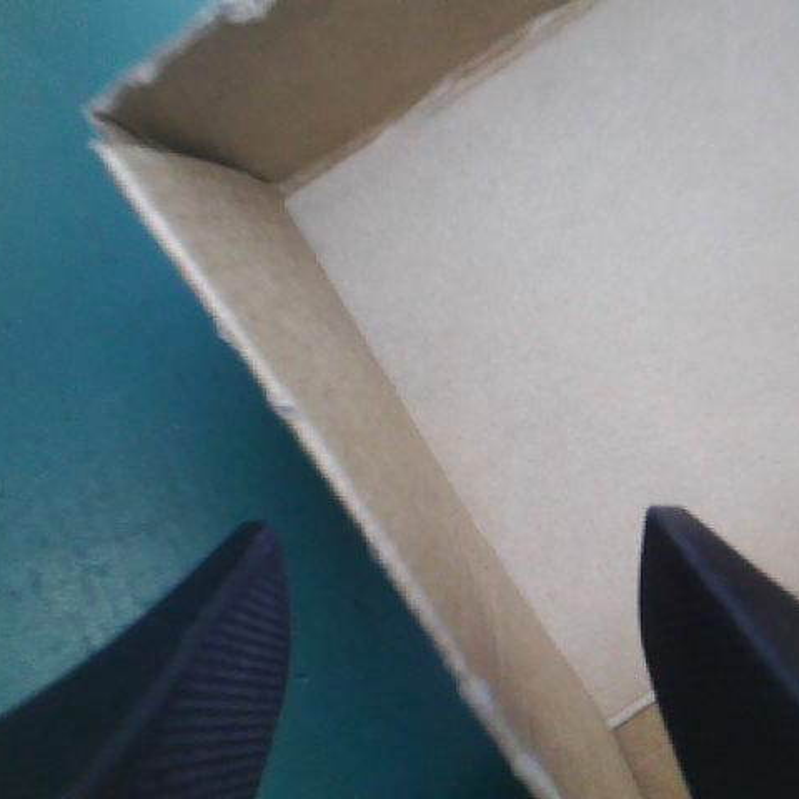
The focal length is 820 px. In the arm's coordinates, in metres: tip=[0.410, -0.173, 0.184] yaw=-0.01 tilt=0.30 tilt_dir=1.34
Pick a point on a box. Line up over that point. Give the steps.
Box: pixel (558, 267)
Spot straight below the gripper: (433, 441)
Offset right in the picture: about 0.038 m
Offset up in the picture: about 0.048 m
Picture right, in the arm's axes = (cos(yaw), sin(yaw)) = (cos(-0.01), sin(-0.01)) = (1.000, -0.010)
Picture up, in the arm's axes = (-sin(yaw), cos(yaw)) = (0.010, 1.000)
Move = offset right * picture right + offset up * picture up = 0.038 * (1.000, -0.010) + 0.048 * (0.010, 1.000) = (0.038, 0.048) m
Goal = tip + move = (0.410, -0.173) + (0.038, 0.048) = (0.448, -0.125) m
Distance to move = sqrt(0.038^2 + 0.048^2) = 0.061 m
Lined up to begin with (within 0.02 m)? 0.061 >= 0.02, so no
